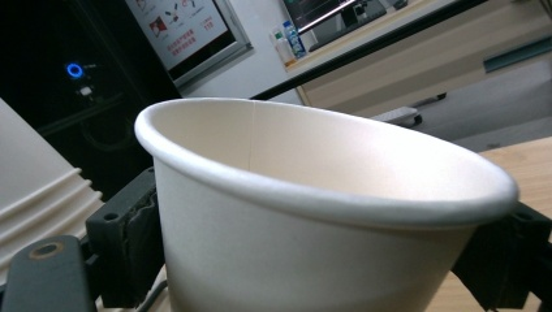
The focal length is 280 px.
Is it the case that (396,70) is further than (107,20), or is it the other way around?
(107,20)

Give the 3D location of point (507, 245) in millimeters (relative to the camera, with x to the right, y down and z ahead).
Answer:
(52, 20, 63)

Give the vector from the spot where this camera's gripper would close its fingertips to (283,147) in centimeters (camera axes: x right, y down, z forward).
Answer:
(-0.5, -1.0, 1.2)

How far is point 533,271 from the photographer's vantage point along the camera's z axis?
0.205ft

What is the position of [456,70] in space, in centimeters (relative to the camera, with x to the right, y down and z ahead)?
(79.0, -37.1, 122.7)

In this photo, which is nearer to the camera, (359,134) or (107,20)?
(359,134)

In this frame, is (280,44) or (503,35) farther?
(280,44)

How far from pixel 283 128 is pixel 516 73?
2304mm

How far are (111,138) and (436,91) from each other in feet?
5.400

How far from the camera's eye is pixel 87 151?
1413 millimetres

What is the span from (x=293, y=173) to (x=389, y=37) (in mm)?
1030

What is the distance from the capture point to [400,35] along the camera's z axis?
0.967 metres

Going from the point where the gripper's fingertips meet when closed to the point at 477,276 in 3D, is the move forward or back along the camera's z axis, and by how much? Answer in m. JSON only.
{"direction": "back", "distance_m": 0.041}

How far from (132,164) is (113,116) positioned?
0.922 feet

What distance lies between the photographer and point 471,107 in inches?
66.48

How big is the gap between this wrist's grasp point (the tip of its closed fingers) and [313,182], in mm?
16

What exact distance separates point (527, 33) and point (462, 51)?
205 mm

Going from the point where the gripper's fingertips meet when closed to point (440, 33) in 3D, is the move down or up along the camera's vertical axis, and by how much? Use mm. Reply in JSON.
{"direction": "up", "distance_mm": 520}

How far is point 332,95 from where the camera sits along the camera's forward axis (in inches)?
59.08

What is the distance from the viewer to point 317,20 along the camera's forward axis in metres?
1.674

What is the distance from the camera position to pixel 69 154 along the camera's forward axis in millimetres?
1357

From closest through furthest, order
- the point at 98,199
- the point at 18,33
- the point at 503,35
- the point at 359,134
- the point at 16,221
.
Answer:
the point at 359,134
the point at 16,221
the point at 98,199
the point at 503,35
the point at 18,33

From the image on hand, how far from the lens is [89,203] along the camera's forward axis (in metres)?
0.206

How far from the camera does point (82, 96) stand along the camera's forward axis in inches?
57.63

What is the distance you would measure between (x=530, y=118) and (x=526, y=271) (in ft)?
5.657

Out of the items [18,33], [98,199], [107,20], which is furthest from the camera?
[107,20]

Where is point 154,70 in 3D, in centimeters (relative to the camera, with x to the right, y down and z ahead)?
(-72.7, -51.0, 169.3)
